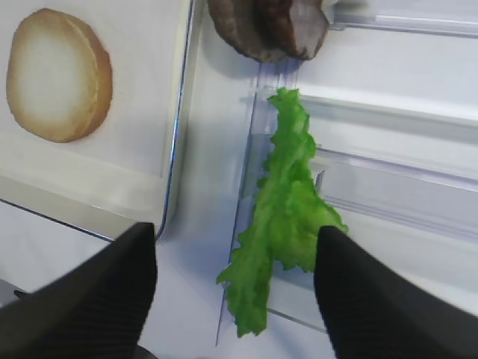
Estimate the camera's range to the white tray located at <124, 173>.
About 28.3 cm.

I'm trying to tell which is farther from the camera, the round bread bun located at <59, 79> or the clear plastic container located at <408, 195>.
The round bread bun.

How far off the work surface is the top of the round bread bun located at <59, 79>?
About 2.1 cm.

